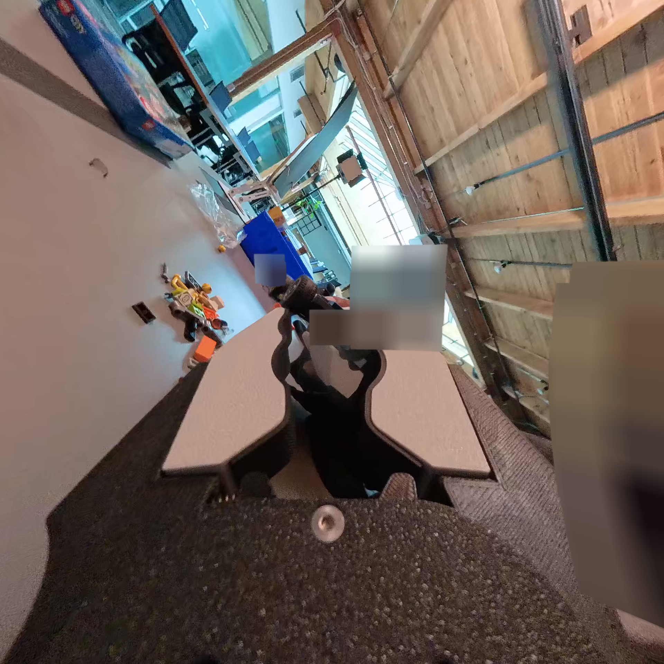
How far is the point at 248,424 away from the point at 53,191 (m)?
About 0.240 m
Distance of the point at 561,243 relative to the point at 484,47 (m)?
About 2.199 m
Which sits closer to the camera, the point at 561,243 or the point at 231,389, in this frame?
The point at 231,389
Is the point at 359,617 in excess of 0.07 m from the lens? Yes or no?
No
Along the optical axis, what's the offset from the point at 248,424 to the point at 320,353 (m)?
About 0.135 m
